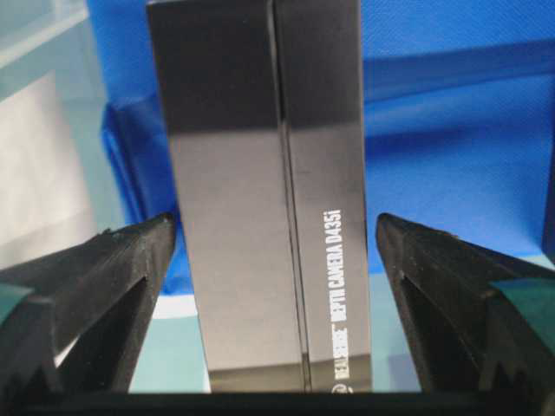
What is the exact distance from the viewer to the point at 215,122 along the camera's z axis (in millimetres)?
144

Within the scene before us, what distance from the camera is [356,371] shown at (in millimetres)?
180

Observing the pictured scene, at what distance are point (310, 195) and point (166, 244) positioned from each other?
4.4 cm

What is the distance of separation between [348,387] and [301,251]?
0.178 feet

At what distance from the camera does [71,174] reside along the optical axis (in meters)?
0.186

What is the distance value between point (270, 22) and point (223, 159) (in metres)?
0.037

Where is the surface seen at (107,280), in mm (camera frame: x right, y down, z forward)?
(-34, 16, 115)

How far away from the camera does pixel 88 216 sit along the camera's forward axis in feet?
0.653

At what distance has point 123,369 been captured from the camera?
128mm

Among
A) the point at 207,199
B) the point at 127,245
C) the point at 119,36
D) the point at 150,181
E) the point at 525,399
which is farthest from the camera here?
the point at 150,181

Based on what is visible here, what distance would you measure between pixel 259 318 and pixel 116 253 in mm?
62

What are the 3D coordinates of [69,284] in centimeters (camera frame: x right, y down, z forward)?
(-3.7, 1.5, 10.3)

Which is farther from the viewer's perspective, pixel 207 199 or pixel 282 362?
pixel 282 362

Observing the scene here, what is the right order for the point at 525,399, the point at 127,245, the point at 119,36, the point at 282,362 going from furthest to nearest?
the point at 119,36
the point at 282,362
the point at 127,245
the point at 525,399

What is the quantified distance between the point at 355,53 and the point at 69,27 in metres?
0.126

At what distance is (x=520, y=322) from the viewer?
0.090m

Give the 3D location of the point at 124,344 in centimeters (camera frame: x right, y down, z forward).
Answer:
(-3.4, 3.3, 13.0)

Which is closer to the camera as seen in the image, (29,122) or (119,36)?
(29,122)

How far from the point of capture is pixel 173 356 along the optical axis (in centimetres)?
32.1

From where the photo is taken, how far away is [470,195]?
0.843ft

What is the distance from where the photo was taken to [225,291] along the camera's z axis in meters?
0.165

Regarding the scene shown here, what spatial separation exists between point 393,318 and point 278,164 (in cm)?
20.0

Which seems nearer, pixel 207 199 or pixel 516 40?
pixel 207 199
